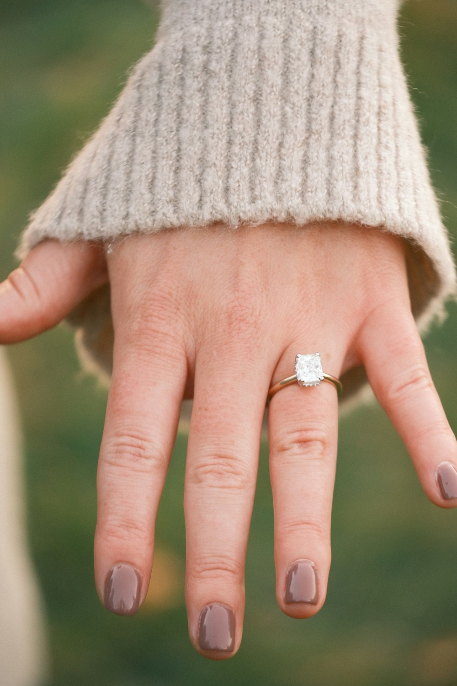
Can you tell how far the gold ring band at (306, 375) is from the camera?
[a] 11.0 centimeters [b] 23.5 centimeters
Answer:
b
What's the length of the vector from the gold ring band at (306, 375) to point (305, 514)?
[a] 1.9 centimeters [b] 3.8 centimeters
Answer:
b
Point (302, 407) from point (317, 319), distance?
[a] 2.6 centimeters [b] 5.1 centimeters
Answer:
a
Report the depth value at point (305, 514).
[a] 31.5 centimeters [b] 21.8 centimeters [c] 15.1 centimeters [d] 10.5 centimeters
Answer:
b
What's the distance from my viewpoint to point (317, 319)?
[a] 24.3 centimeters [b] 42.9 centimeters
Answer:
a
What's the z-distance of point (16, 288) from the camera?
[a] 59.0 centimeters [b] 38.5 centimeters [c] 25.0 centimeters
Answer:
c
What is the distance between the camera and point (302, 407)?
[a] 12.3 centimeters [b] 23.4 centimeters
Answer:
b
